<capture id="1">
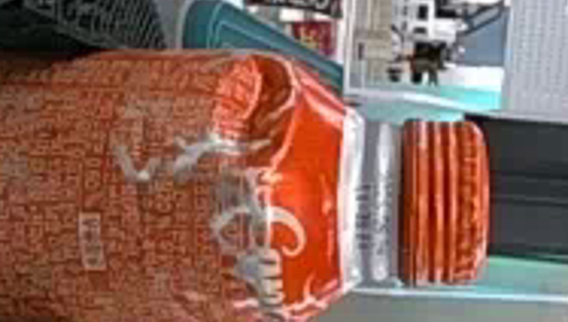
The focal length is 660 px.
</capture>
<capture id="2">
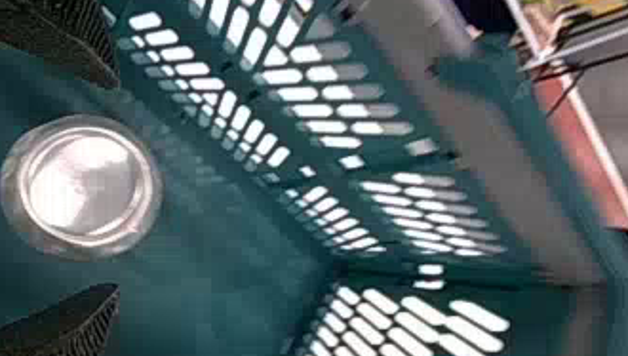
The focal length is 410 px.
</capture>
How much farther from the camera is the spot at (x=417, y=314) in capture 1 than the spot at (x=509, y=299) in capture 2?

1.94 metres.

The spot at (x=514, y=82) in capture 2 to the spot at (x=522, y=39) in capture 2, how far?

1.68 metres.

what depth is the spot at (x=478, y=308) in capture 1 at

2.16 metres.

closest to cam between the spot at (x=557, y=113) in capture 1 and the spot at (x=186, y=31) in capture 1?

The spot at (x=186, y=31) in capture 1.

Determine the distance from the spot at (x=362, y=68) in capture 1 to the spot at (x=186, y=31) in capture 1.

1.25 metres.

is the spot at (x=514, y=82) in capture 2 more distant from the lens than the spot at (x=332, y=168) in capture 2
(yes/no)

No.

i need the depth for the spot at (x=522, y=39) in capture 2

1.63 metres.

